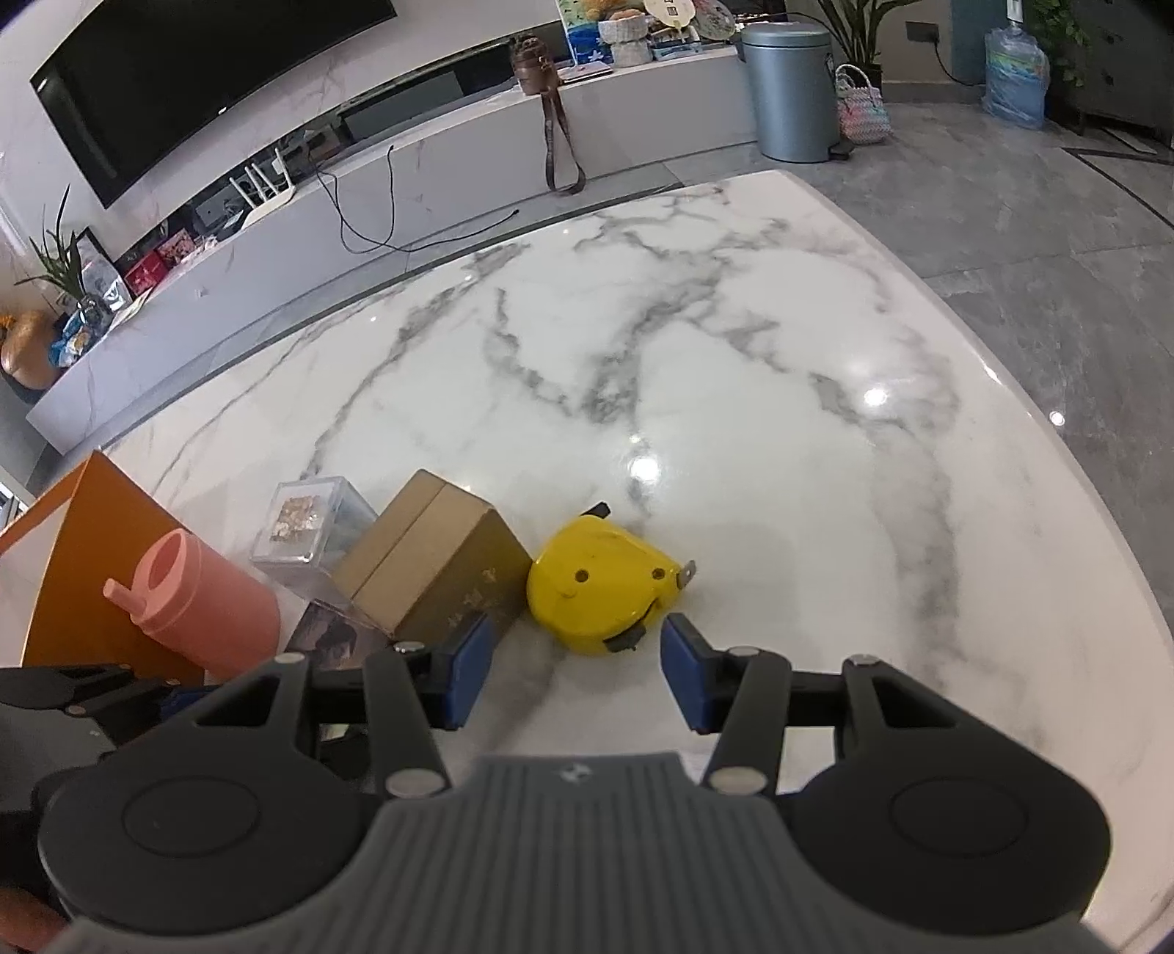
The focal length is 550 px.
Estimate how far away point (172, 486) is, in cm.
38.3
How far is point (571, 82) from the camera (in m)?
1.215
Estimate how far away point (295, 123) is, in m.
1.285
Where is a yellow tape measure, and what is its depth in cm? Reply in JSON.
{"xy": [599, 599], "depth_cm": 20.2}
